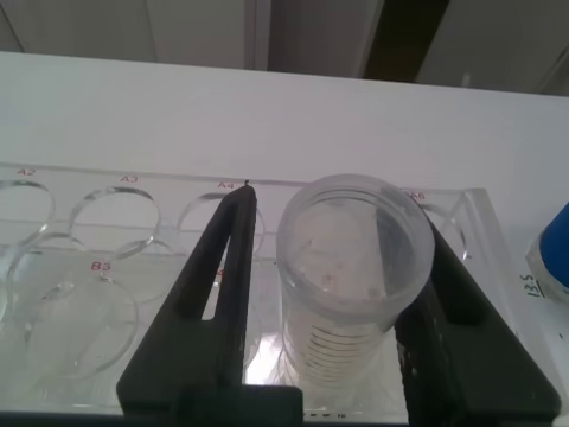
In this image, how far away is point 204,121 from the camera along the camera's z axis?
250 millimetres

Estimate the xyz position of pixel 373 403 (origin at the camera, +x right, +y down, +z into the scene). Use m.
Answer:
(0.039, 0.082, 0.165)

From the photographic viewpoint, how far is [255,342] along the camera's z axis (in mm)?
175

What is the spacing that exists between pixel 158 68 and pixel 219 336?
250 millimetres

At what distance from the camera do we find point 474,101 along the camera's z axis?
11.47 inches

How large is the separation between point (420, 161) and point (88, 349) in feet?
0.698

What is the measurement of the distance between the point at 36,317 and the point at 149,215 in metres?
0.070

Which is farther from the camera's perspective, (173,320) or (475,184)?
(475,184)

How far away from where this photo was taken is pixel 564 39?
1064 millimetres

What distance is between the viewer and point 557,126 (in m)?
0.285

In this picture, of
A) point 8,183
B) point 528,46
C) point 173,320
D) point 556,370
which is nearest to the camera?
point 173,320

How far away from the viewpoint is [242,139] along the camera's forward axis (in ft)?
0.801

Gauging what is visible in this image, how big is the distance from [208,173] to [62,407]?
13.3 centimetres

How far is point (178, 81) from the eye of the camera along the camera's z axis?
269mm

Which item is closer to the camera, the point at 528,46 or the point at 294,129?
the point at 294,129

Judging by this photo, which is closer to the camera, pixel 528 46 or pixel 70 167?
pixel 70 167

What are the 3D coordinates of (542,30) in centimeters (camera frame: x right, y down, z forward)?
(69.9, -49.6, 104.2)

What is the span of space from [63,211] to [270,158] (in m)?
0.119

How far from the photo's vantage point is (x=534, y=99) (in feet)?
0.989

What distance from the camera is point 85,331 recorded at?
0.164 m

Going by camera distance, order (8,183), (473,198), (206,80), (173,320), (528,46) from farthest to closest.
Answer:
(528,46)
(206,80)
(473,198)
(8,183)
(173,320)

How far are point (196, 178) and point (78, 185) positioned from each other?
0.064 meters

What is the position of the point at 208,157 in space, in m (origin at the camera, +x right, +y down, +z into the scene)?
(-0.046, -0.034, 0.233)
